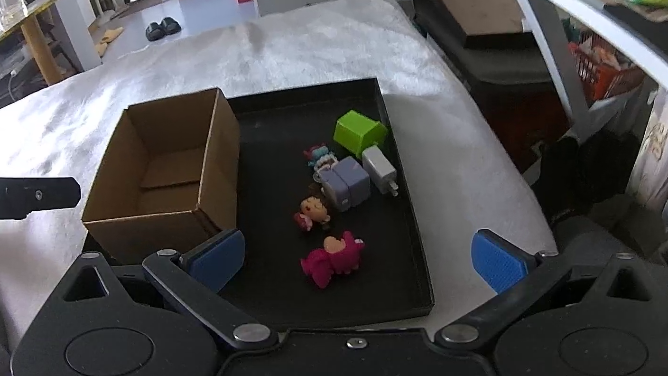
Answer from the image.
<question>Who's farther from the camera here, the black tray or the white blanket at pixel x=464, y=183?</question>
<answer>black tray</answer>
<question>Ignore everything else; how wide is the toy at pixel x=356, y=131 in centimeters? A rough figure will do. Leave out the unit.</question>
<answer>6</answer>
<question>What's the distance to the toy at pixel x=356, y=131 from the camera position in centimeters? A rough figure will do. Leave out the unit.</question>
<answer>41</answer>
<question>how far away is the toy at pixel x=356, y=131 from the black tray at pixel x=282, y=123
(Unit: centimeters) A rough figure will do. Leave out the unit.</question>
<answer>14</answer>
